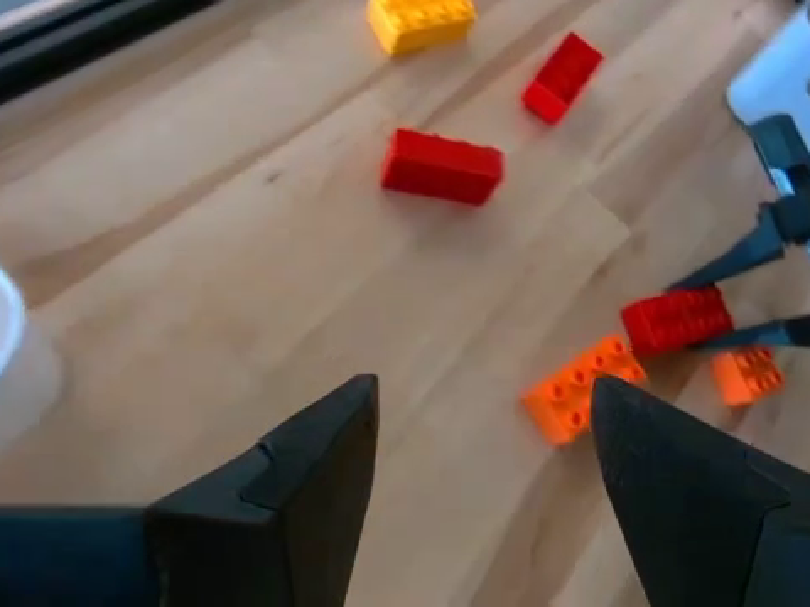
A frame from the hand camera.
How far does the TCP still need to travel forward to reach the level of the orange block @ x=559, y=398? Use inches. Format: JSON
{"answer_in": 6.0}
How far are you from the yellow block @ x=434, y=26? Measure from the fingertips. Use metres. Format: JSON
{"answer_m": 0.307}
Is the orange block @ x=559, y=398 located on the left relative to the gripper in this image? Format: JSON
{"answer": false}
